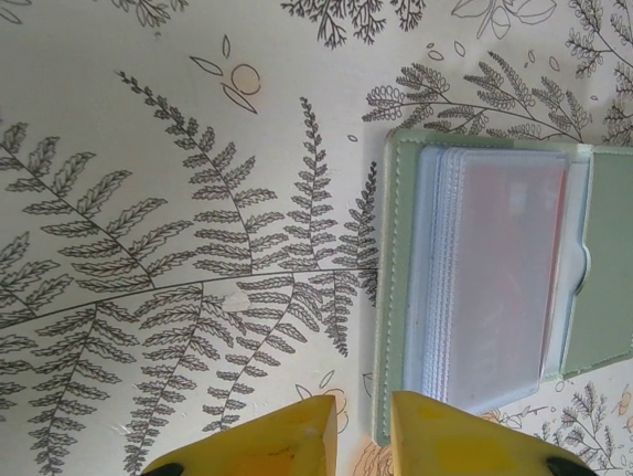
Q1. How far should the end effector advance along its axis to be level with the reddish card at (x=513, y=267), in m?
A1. Approximately 0.066 m

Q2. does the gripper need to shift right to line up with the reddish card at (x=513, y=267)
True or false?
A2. True

